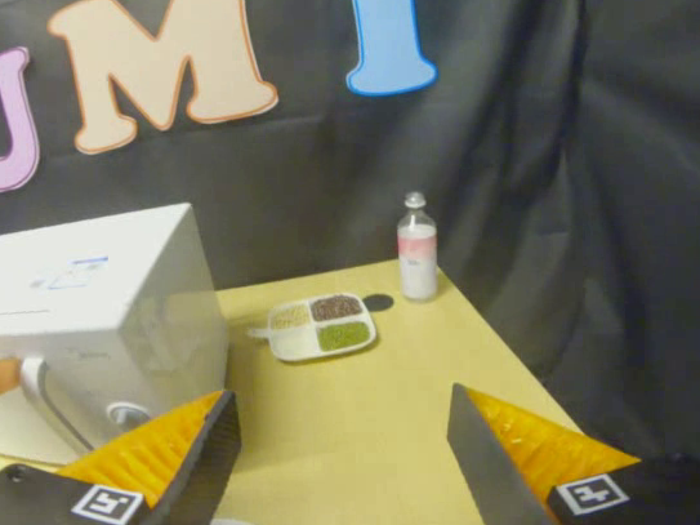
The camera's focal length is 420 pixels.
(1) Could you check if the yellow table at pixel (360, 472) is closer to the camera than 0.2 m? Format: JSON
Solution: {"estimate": false}
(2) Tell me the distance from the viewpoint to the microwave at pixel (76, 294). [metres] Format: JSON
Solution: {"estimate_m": 0.287}
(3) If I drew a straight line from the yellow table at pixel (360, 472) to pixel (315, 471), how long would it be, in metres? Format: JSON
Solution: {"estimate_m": 0.047}
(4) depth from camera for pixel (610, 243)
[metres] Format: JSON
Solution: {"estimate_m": 0.699}
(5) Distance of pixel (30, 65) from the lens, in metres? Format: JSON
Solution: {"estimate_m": 0.468}
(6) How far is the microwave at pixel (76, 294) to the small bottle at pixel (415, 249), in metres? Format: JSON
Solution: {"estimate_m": 0.446}
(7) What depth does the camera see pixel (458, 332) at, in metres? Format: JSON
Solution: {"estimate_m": 0.556}
